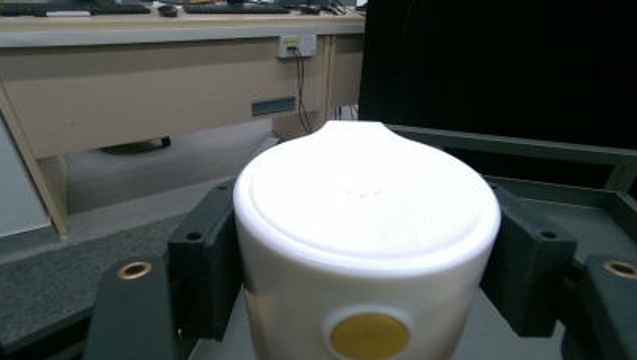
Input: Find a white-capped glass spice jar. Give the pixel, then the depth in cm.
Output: This photo doesn't show any white-capped glass spice jar.
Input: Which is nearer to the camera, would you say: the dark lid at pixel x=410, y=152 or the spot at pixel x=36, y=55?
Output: I can't spot any dark lid.
Input: Do you think the spot at pixel x=185, y=143 or the spot at pixel x=354, y=104 is closer to the camera?
Output: the spot at pixel x=354, y=104
Input: The white-lidded jar at pixel x=367, y=227 from the spot at pixel x=165, y=38, distance, in cm?
Output: ~125.4 centimetres
Input: distance the spot at pixel x=230, y=21 and the spot at pixel x=442, y=273
Answer in cm.
Output: ~130.2 centimetres
